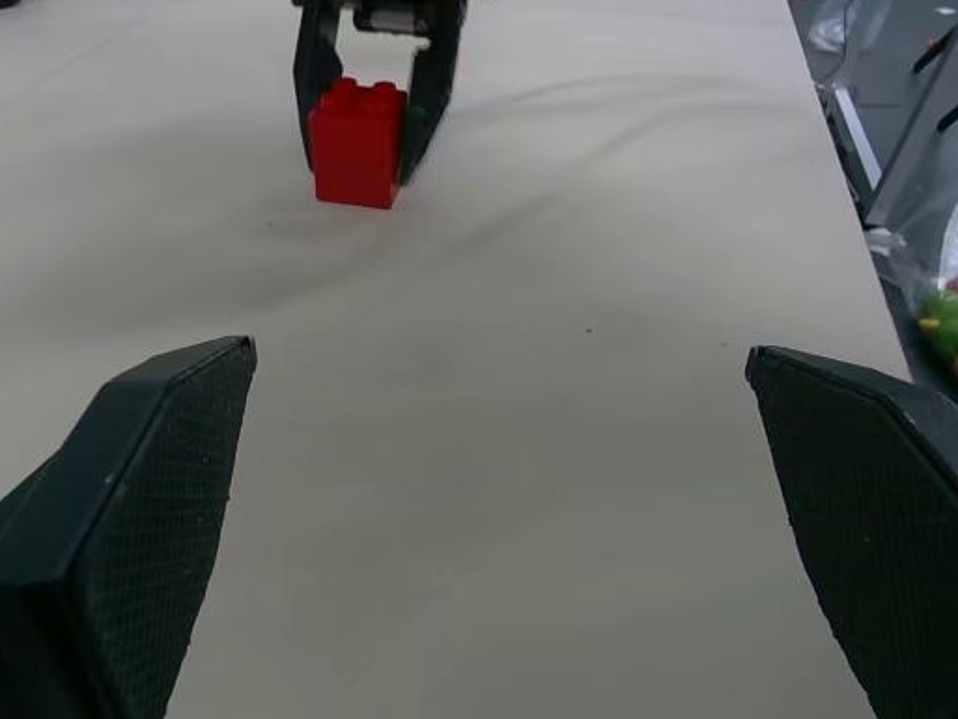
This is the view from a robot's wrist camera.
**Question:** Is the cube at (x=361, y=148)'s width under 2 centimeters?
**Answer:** No.

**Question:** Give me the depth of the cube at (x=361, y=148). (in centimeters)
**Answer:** 28.1 centimeters.

